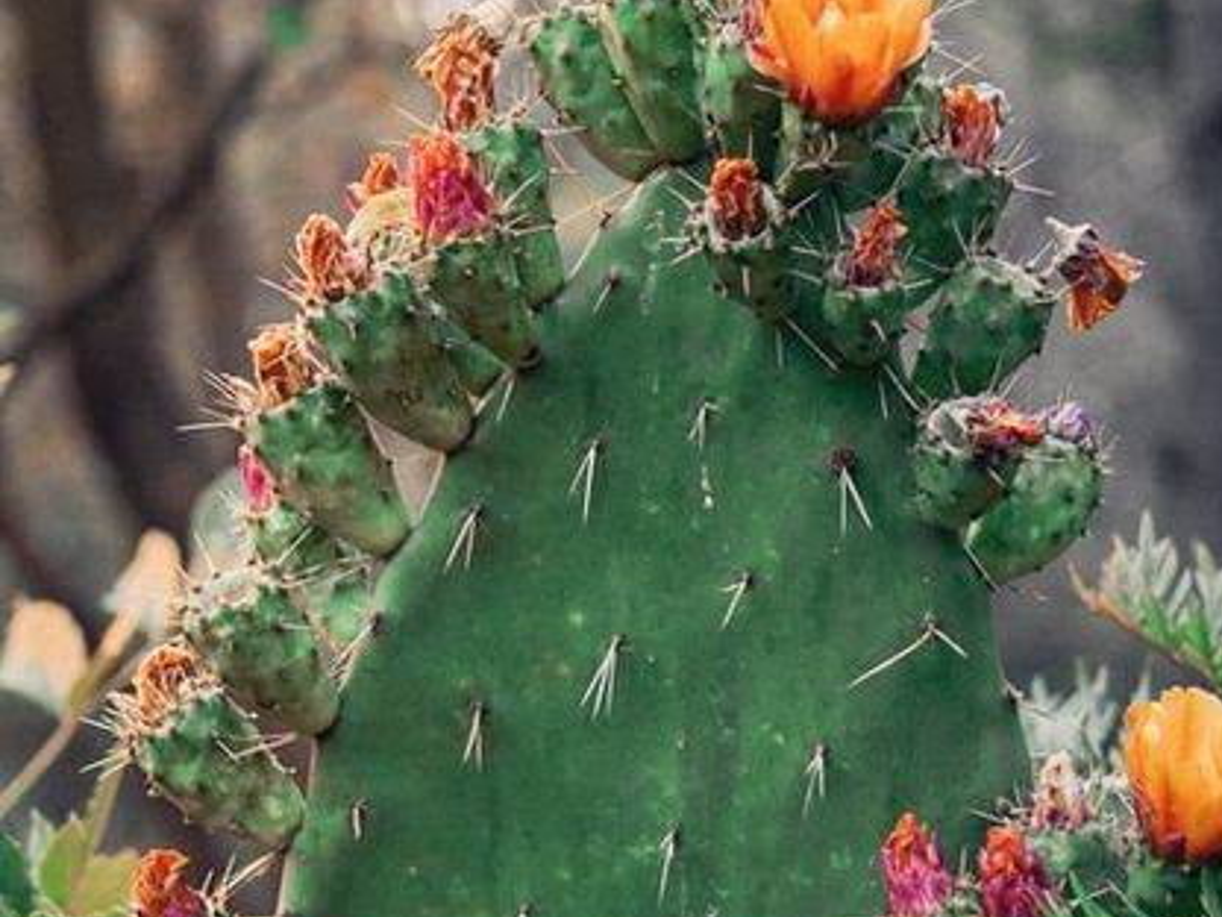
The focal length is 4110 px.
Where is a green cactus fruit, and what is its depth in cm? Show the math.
Position in the image: (403, 360)
Edge pixels: (336, 301), (471, 418)
Span in the image = sqrt((471 - 336)^2 + (418 - 301)^2) = 179 px
Real span ≈ 5.7 cm
Distance = focal length * real span / span in the image = 4110 * 5.7 / 179 = 130.9 cm
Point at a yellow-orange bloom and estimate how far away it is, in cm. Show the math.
Position in the image: (1197, 774)
Edge pixels: (1182, 689), (1211, 856)
Span in the image = sqrt((1211 - 1182)^2 + (856 - 689)^2) = 169 px
Real span ≈ 5.1 cm
Distance = focal length * real span / span in the image = 4110 * 5.1 / 169 = 124.0 cm
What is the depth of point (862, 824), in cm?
129.7
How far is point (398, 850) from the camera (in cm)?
131.6
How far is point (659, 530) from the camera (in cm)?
132.2
